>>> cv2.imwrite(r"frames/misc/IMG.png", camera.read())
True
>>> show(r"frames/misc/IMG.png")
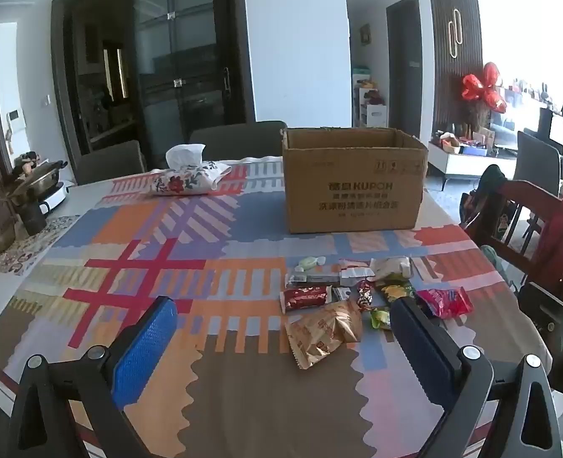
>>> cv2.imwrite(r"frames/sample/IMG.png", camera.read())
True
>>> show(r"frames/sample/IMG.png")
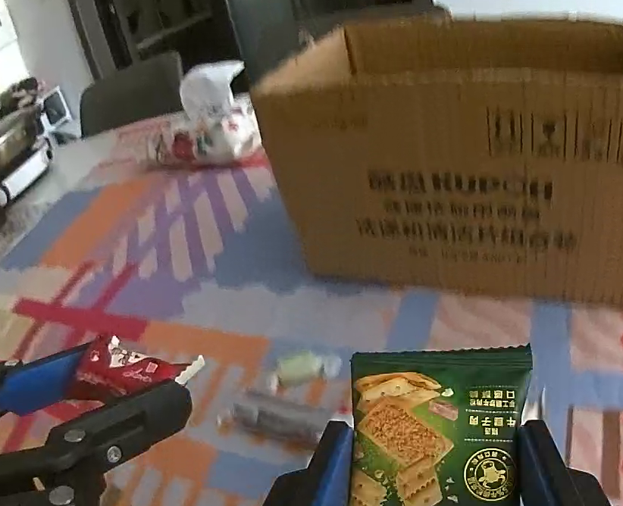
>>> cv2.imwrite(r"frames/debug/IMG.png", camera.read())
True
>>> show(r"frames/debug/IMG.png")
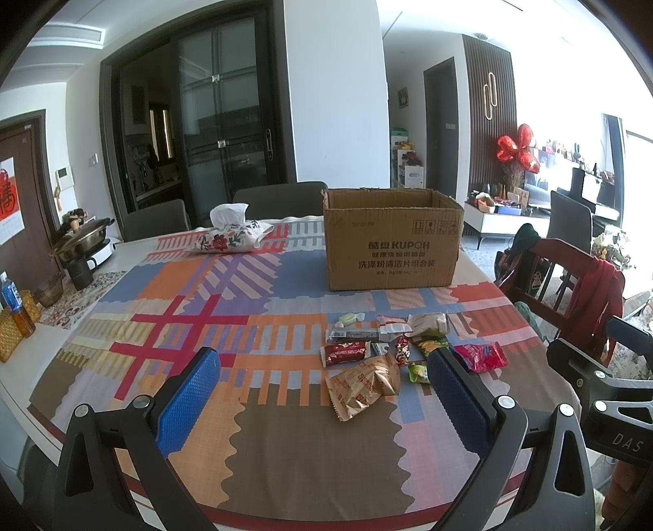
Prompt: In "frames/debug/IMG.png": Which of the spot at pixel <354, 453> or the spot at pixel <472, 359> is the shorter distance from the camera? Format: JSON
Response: {"answer": "spot at pixel <354, 453>"}

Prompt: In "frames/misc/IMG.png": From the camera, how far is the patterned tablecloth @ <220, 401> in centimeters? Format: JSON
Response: {"answer_cm": 21.0}

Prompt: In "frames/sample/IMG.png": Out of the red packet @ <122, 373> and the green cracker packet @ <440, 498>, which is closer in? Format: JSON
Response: {"answer": "green cracker packet"}

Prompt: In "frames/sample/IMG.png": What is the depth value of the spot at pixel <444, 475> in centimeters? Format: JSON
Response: {"answer_cm": 9.9}

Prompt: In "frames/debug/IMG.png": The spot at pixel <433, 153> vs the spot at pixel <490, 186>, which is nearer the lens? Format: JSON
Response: {"answer": "spot at pixel <490, 186>"}

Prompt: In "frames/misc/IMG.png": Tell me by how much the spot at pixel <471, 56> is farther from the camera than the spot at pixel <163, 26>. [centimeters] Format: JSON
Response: {"answer_cm": 47.5}

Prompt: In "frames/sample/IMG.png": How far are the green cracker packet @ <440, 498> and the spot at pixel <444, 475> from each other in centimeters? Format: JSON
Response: {"answer_cm": 0.6}

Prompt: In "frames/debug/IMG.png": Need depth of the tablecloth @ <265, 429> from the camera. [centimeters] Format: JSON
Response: {"answer_cm": 23.0}

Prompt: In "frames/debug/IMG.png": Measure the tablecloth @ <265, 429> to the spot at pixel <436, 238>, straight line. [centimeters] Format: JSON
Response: {"answer_cm": 36.7}

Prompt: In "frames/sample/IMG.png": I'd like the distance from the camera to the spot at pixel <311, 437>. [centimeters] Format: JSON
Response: {"answer_cm": 23.3}

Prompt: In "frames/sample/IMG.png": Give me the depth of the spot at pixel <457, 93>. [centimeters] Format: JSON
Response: {"answer_cm": 20.6}

